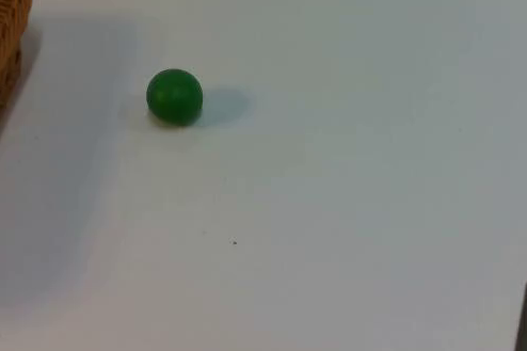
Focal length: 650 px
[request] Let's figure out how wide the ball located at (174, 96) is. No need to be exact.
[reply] 4 centimeters
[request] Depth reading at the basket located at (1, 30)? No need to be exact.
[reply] 49 centimeters
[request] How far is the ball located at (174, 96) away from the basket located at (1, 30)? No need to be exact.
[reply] 14 centimeters
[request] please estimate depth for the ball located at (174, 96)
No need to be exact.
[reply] 49 centimeters
